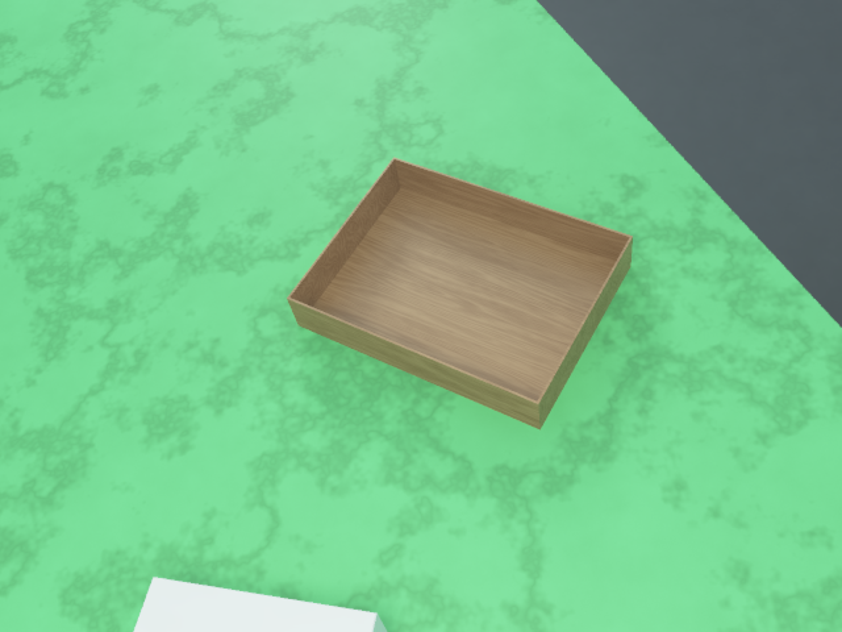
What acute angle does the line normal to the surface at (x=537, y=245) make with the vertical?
0°
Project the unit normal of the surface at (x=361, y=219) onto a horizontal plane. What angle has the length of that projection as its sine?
90°
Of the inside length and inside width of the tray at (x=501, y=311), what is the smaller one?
6.3 in
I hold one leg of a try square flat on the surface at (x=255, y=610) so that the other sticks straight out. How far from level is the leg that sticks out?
90°
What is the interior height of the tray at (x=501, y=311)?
1.4 in
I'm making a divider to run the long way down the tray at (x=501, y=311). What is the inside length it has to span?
8.4 in
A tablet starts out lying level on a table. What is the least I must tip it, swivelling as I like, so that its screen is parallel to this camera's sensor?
36°
